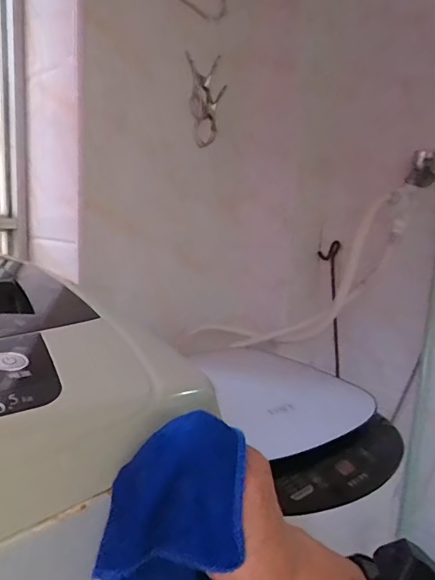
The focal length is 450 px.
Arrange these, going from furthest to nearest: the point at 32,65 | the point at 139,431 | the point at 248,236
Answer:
the point at 248,236
the point at 32,65
the point at 139,431

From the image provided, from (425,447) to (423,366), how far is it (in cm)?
18.4

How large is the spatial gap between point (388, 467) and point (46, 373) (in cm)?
47.6

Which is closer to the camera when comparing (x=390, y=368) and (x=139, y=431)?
(x=139, y=431)

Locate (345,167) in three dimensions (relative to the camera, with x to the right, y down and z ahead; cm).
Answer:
(30.6, -29.3, 106.4)

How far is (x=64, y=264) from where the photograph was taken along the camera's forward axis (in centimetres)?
81.5

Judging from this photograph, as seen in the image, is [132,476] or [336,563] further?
[336,563]

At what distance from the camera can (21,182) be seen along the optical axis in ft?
2.872

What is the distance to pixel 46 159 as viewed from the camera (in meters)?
0.823

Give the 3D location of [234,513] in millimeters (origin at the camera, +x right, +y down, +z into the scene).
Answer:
(10, 130, 259)

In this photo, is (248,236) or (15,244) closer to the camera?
(15,244)

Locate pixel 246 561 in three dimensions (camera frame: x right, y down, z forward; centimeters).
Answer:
(1.7, 16.0, 26.2)

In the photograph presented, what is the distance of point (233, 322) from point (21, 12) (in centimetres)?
73.0

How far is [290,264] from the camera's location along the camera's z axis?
1013mm

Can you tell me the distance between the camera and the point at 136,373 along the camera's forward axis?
1.080 ft

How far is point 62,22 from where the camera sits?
73.9 cm

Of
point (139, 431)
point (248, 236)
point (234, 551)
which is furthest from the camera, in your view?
point (248, 236)

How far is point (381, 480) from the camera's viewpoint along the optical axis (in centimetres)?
55.4

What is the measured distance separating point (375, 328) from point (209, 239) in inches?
17.36

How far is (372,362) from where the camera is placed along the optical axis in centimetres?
104.8

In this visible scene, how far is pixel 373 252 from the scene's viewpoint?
38.23 inches

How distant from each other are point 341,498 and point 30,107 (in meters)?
0.823

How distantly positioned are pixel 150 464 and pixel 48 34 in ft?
2.580
